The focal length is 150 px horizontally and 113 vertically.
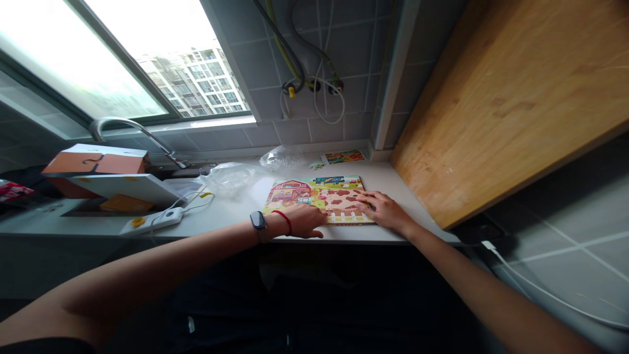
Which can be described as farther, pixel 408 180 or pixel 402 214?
pixel 408 180

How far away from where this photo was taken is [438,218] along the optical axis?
1.166 feet

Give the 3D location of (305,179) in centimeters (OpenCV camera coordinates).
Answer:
(-1.8, 3.4, 57.5)

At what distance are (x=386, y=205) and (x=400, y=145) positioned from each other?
1.006ft

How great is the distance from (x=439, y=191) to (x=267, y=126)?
685 mm

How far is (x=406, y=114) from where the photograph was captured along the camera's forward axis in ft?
1.54

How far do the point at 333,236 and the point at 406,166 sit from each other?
0.35 metres

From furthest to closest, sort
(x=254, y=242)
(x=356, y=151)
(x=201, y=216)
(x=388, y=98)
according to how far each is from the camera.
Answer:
(x=356, y=151), (x=201, y=216), (x=388, y=98), (x=254, y=242)

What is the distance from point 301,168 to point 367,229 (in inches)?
15.79

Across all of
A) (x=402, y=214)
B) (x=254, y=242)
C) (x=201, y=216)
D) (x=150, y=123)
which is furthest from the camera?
(x=150, y=123)

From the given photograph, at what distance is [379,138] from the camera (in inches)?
22.30

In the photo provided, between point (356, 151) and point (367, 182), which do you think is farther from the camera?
point (356, 151)

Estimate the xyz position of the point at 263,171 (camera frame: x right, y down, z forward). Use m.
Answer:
(-0.200, -0.005, 0.647)

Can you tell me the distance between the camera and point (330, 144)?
72.3cm

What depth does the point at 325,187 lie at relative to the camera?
1.691 feet

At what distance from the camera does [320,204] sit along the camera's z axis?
0.45 m

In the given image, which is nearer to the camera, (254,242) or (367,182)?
(254,242)

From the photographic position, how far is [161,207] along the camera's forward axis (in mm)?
608

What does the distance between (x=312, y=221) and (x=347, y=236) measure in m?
0.12

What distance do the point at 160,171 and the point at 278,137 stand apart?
0.79 meters

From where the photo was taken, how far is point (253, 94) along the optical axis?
574 millimetres

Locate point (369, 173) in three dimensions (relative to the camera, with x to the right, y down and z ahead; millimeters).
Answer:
(218, 7, 559)

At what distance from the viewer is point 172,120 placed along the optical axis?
2.539ft
